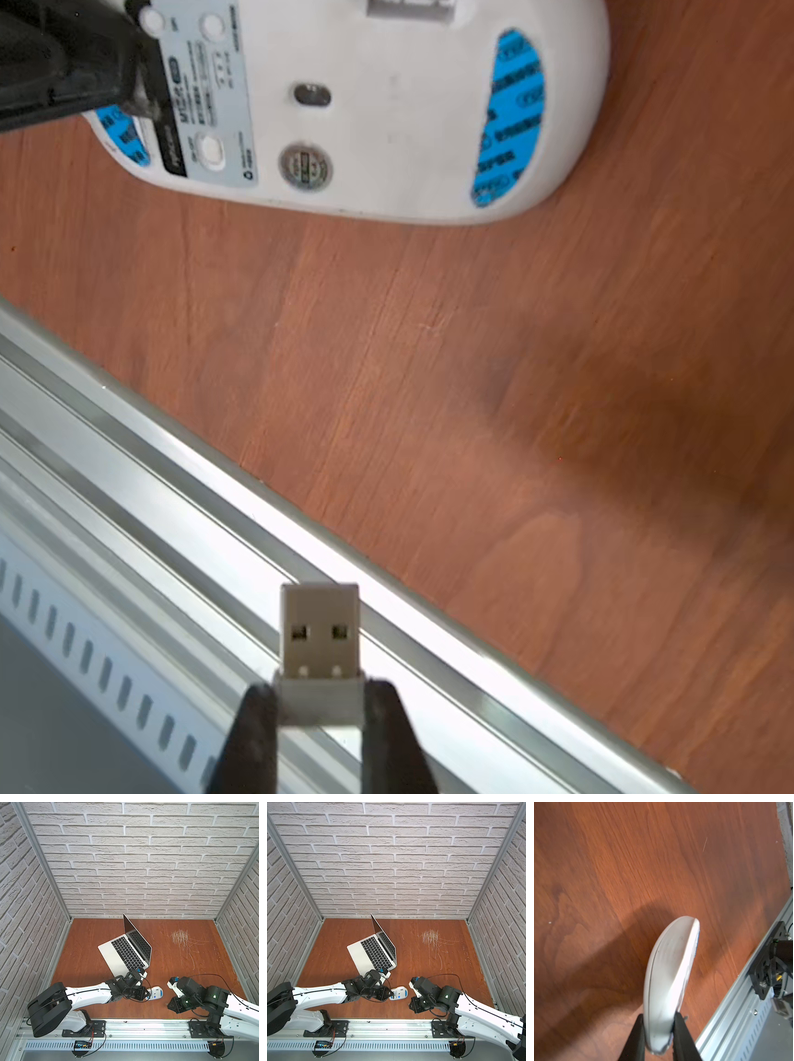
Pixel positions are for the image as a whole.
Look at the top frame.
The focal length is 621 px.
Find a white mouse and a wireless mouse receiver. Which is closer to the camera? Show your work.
White mouse: pixel (382, 66), depth ≈ 12.2 cm
Wireless mouse receiver: pixel (321, 630), depth ≈ 9.8 cm
Depths: 9.8 < 12.2
Closer: wireless mouse receiver
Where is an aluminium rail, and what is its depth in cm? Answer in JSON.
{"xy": [143, 496], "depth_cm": 22.7}
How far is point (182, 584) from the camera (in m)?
0.226
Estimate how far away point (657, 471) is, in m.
0.144
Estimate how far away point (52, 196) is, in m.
0.221
